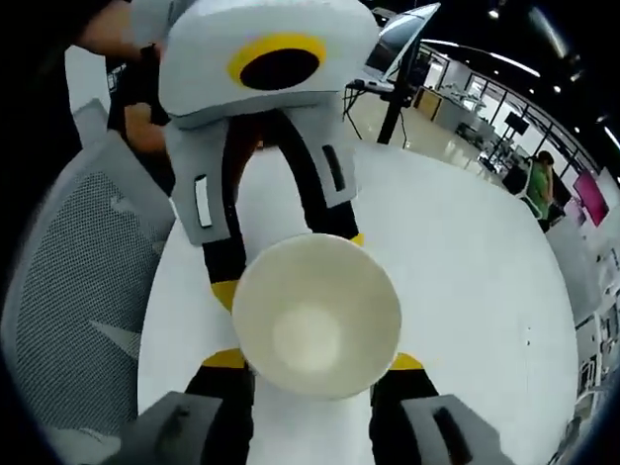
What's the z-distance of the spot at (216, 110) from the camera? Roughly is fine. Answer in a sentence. The estimated depth of the spot at (216, 110) from the camera is 3 in.
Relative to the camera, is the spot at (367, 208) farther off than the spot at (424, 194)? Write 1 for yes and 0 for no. 0
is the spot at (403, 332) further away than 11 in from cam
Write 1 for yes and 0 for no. 0
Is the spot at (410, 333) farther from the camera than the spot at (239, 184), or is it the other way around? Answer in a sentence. In terms of distance to the camera, between the spot at (410, 333) and the spot at (239, 184) the larger belongs to the spot at (239, 184).
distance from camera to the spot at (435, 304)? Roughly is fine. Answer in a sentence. From the look of it, the spot at (435, 304) is 8 in from the camera.
